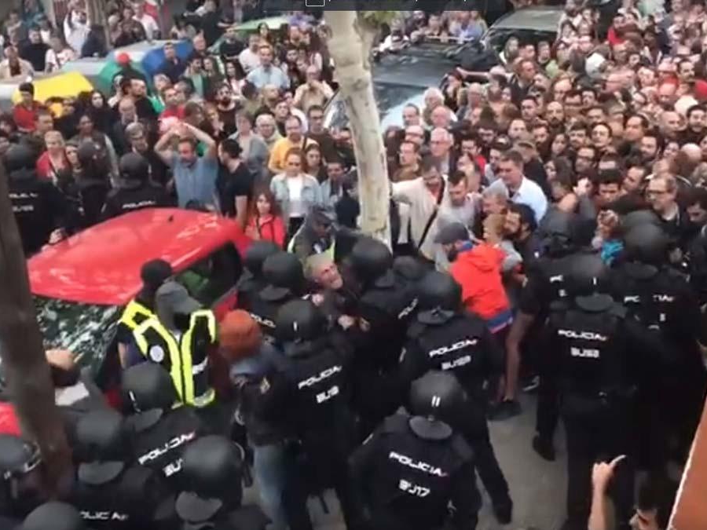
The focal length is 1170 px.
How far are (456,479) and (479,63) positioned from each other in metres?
9.68

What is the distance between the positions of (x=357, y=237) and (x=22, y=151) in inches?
115

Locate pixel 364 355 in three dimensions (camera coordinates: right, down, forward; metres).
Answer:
(0.06, 0.50, 6.52)

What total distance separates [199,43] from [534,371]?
10421 millimetres

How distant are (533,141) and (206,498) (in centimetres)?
555

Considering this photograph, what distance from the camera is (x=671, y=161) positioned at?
7832 millimetres

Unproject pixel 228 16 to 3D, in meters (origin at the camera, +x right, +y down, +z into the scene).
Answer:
(-2.31, -4.57, 21.55)

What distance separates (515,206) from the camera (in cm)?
782

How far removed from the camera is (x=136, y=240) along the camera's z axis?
7.81 m

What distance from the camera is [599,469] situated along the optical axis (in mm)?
4908

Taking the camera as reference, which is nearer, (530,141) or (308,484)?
(308,484)

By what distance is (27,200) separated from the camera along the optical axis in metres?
8.86

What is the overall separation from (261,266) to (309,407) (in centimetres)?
146

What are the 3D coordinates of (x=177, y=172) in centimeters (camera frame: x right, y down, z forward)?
(-143, -76, 956)

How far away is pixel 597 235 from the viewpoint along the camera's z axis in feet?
23.9

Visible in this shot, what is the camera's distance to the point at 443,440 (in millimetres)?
4921

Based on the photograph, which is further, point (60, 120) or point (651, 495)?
point (60, 120)

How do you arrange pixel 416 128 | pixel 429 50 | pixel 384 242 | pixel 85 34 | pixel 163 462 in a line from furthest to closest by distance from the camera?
1. pixel 85 34
2. pixel 429 50
3. pixel 416 128
4. pixel 384 242
5. pixel 163 462

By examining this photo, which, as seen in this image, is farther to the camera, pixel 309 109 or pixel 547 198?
pixel 309 109

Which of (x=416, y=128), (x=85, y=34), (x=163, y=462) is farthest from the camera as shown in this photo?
(x=85, y=34)

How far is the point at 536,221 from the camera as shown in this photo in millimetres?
7923

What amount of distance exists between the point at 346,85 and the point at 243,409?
3156 mm

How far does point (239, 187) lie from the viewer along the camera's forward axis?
9.13m
